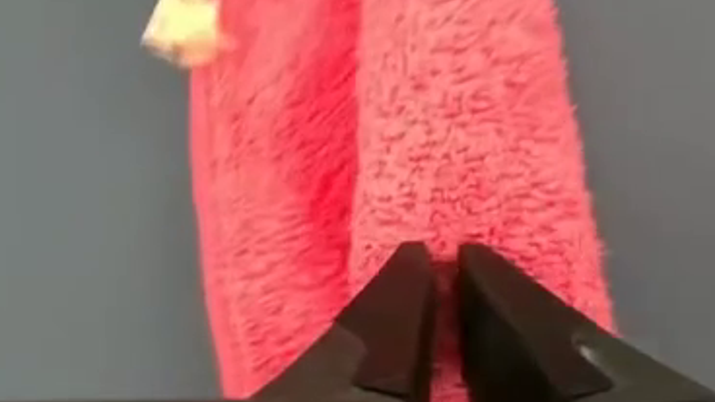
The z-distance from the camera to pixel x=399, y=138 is 11 centimeters.
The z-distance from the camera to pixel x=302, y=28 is 15 centimeters.
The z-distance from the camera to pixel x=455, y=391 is 10 centimeters.
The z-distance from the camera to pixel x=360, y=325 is 8 centimeters.
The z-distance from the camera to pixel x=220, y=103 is 15 centimeters.
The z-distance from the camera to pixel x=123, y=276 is 15 centimeters.
